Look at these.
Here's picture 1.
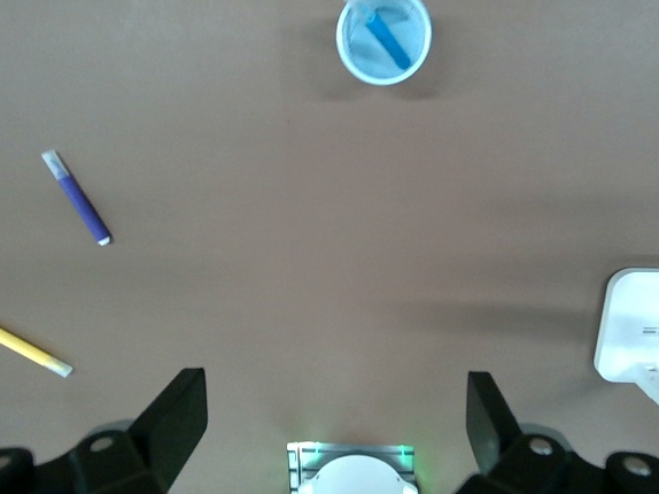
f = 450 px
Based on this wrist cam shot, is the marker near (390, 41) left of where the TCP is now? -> Nope
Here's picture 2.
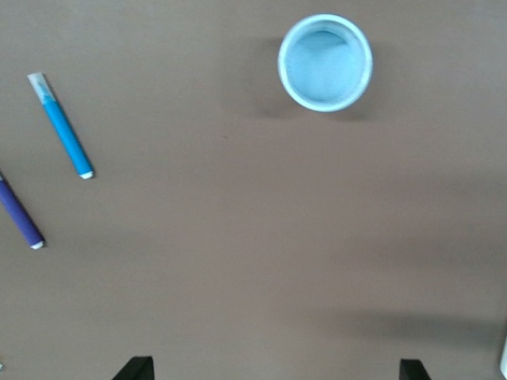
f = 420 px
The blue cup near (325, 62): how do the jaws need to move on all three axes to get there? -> 3.3 centimeters to the right; 20.4 centimeters up; 35.4 centimeters forward
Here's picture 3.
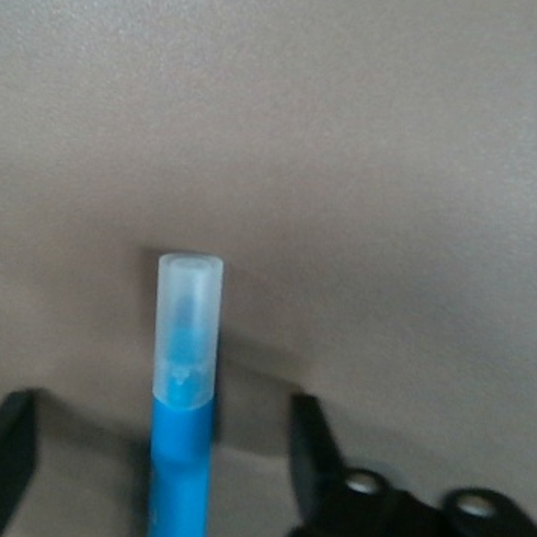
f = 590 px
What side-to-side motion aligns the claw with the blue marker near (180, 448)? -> 0.4 centimeters to the right
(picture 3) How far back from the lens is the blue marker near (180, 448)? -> 14.5 centimeters
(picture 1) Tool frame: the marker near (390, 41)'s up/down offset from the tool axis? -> 20.9 centimeters up
